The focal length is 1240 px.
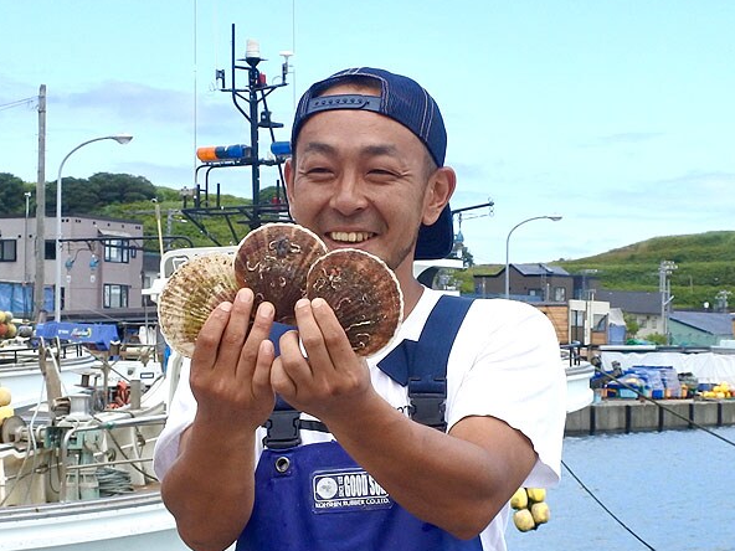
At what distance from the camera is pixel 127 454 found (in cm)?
1430

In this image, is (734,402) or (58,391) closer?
(58,391)

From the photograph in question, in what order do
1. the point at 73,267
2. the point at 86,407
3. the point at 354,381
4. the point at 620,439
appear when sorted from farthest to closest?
the point at 73,267 > the point at 620,439 > the point at 86,407 > the point at 354,381

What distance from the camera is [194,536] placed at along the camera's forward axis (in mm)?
2642

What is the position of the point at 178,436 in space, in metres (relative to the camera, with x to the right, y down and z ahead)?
(-0.42, 0.36, 2.75)

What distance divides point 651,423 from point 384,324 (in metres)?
55.3

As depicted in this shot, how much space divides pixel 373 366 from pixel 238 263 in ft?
1.60

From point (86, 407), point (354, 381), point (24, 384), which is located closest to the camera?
point (354, 381)

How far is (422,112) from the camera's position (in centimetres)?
277

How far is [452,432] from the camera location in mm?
2543

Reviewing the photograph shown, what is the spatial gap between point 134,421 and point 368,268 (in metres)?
9.19

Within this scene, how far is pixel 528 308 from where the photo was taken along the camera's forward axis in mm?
2896

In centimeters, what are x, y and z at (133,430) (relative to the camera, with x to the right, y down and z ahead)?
(-270, 178, 1427)

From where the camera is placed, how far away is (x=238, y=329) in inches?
84.6

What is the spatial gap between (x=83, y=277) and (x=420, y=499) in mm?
65601

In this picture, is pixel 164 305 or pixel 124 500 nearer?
pixel 164 305

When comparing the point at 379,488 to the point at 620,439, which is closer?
the point at 379,488

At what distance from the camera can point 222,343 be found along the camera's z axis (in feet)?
7.12

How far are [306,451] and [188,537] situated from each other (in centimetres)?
32

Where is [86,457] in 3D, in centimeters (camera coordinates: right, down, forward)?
(-276, 178, 1213)

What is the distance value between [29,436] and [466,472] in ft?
34.3

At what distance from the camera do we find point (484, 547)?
2.72 meters

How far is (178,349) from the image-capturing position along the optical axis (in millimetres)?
2440
